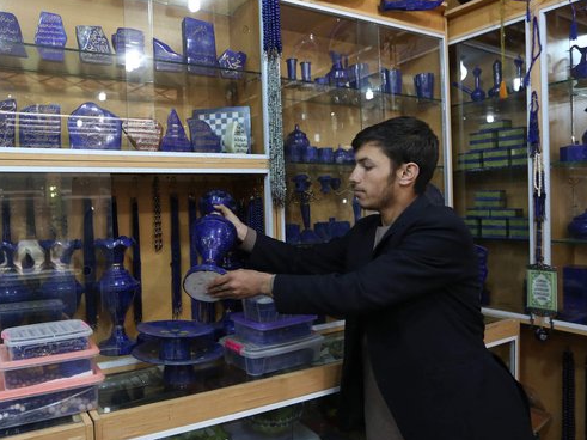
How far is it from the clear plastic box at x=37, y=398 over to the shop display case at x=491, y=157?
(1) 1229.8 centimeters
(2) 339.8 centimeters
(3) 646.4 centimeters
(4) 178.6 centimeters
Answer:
(4) 178.6 centimeters
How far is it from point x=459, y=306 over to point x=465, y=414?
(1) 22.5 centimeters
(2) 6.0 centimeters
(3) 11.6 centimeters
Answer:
(1) 22.5 centimeters
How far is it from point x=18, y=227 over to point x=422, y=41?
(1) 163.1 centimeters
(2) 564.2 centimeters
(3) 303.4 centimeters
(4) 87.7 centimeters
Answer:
(1) 163.1 centimeters
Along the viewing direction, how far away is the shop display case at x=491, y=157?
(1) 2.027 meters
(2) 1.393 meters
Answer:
(1) 2.027 meters
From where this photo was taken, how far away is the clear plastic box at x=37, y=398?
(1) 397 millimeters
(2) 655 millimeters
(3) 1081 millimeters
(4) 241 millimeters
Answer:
(3) 1081 millimeters
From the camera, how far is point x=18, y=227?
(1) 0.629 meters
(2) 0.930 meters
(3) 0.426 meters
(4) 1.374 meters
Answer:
(4) 1.374 meters
